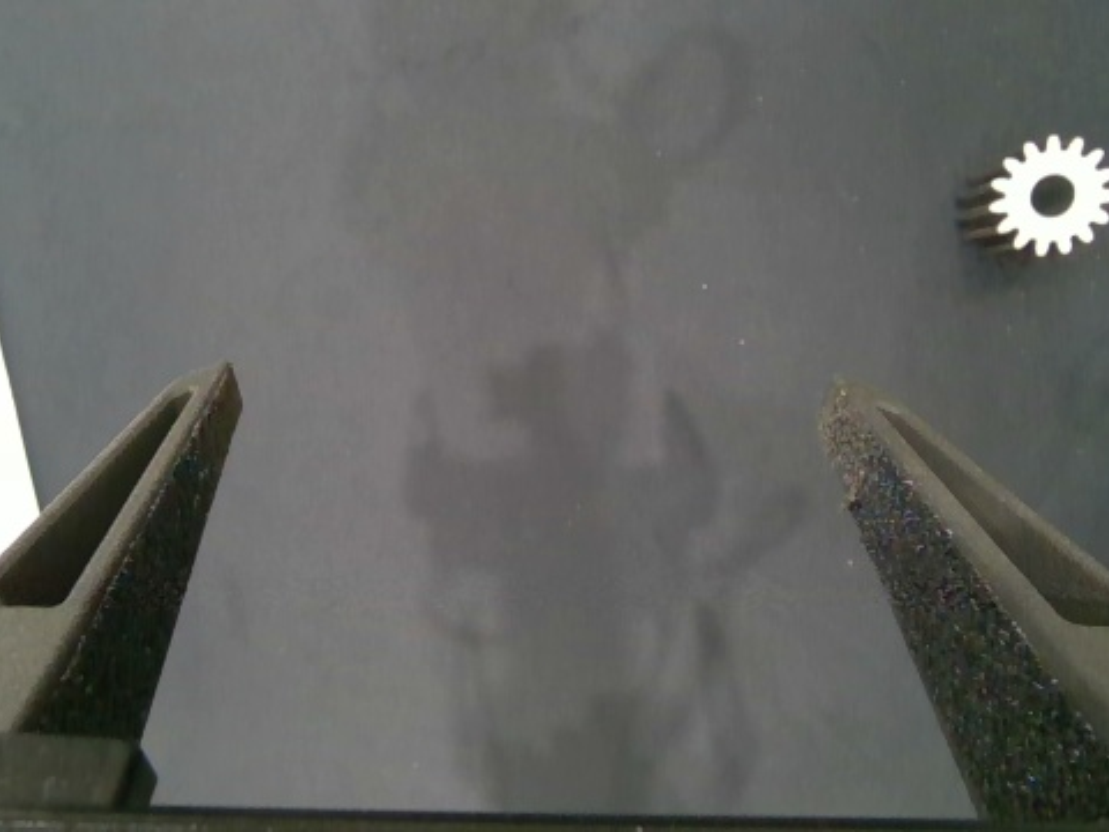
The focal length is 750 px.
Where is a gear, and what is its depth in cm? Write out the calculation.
Location: (1033, 206)
Edges: (1008, 160), (1071, 243)
Size in pixels = sqrt((1071 - 1008)**2 + (243 - 160)**2) = 104 px
Real size ~ 3.9 cm
Depth = focal length * real size / size in pixels = 750 * 3.9 / 104 = 28.1 cm
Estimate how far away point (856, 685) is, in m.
0.323
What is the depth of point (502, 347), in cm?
32.8
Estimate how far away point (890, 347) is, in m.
0.308
